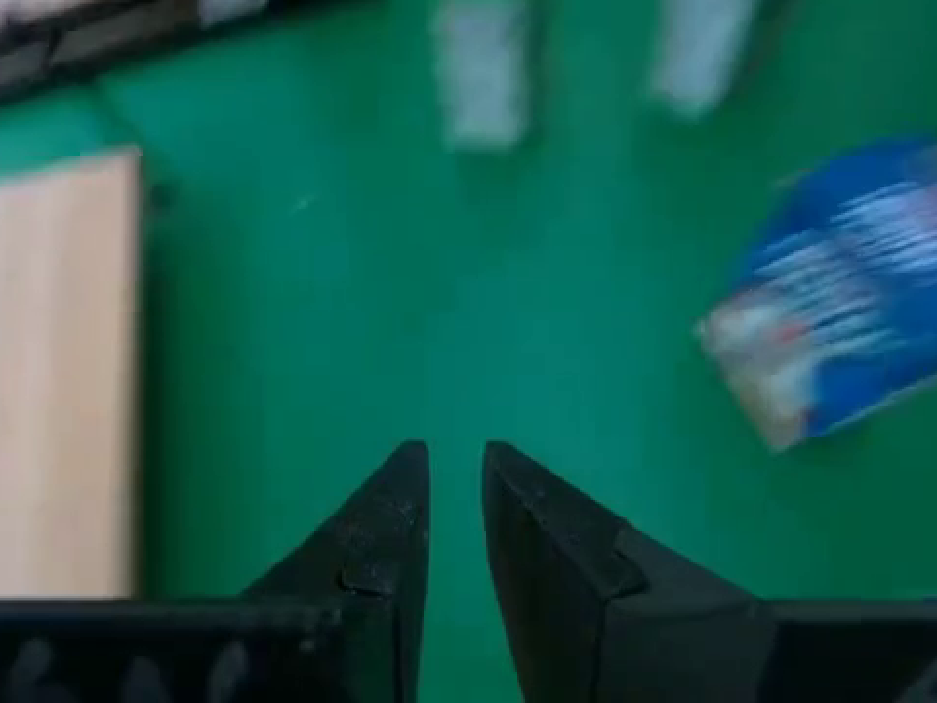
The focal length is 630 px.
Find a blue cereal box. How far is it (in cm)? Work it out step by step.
Position in the image: (871, 299)
Edges: (803, 175), (911, 388)
Size in the image = sqrt((911 - 803)^2 + (388 - 175)^2) = 239 px
Actual size: about 7.7 cm
Distance from the camera = focal length * actual size / size in the image = 630 * 7.7 / 239 = 20.3 cm
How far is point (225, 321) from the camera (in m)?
0.36
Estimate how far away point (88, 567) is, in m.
0.28
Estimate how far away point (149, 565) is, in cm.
32.2
